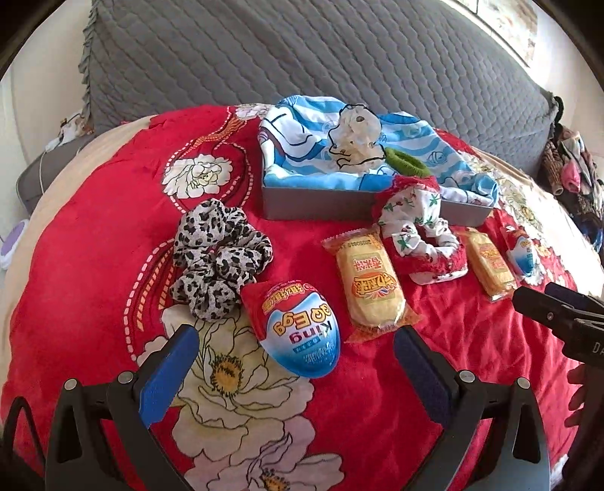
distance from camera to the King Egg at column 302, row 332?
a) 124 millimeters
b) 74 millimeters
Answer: a
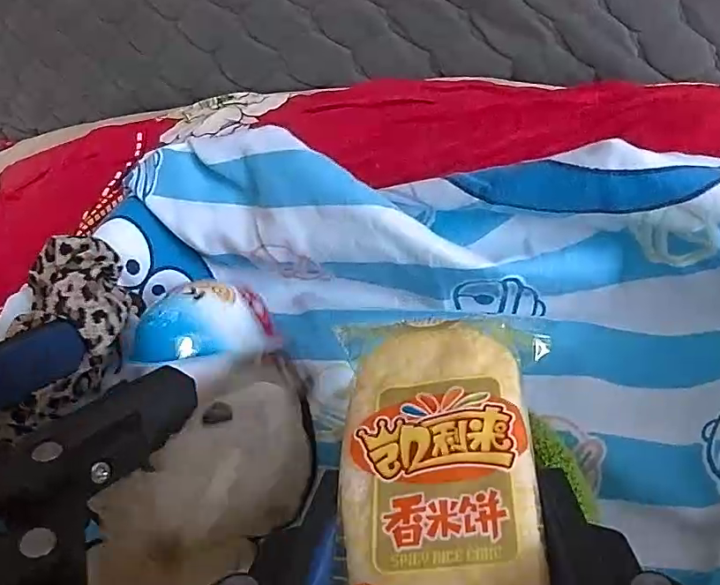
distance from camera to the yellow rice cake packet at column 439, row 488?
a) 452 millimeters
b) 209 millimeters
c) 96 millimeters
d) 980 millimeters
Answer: c
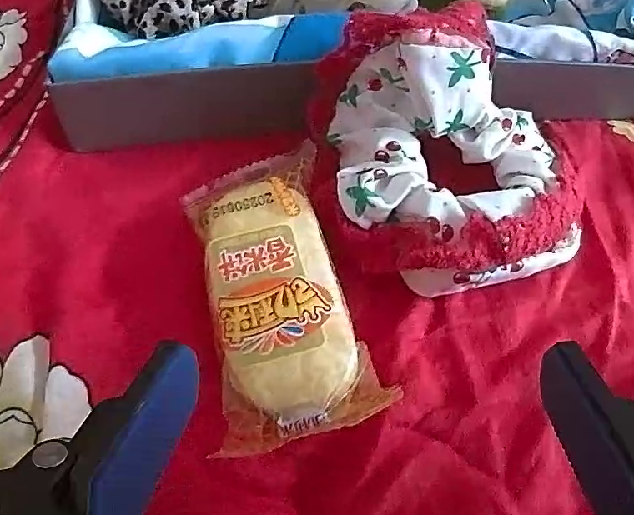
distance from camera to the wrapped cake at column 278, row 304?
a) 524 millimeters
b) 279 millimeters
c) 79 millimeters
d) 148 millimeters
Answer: d
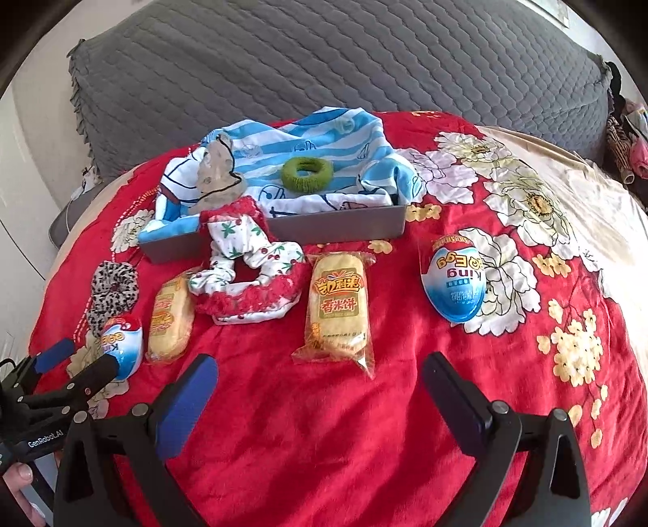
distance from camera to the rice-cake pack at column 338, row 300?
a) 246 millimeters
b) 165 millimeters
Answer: b
